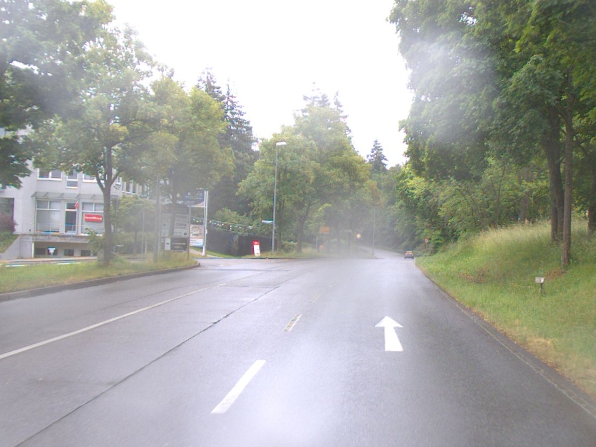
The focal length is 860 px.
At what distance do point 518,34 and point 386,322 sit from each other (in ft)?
19.6

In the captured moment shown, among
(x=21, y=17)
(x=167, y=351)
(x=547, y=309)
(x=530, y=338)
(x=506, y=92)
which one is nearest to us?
(x=167, y=351)

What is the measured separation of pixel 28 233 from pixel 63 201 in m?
3.73

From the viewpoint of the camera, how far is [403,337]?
12937mm

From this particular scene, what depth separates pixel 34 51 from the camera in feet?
63.9

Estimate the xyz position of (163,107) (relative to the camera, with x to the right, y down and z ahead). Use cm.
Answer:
(-504, -416, 3296)

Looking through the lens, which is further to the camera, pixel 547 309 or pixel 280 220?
pixel 280 220

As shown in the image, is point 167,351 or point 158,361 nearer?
point 158,361

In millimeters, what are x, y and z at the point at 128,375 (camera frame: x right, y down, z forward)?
(-1762, 1521, 9178)

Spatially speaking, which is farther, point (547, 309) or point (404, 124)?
point (404, 124)

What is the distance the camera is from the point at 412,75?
33.2 meters

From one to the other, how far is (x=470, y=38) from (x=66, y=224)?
5352 cm

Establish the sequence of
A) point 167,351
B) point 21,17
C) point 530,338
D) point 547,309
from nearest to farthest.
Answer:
point 167,351
point 530,338
point 547,309
point 21,17

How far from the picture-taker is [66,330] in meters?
13.5

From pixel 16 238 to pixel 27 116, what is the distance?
157 ft

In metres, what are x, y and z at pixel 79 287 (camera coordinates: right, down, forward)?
(-5.77, 1.63, 23.38)

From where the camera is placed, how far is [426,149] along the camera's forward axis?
29.8m

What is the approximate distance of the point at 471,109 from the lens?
25940 mm

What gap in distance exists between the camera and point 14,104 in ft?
79.5

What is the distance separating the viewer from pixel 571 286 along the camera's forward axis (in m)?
20.8

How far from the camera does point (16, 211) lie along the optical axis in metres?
68.7

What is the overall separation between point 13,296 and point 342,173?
61.2 meters

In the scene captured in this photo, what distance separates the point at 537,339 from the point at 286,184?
58366mm
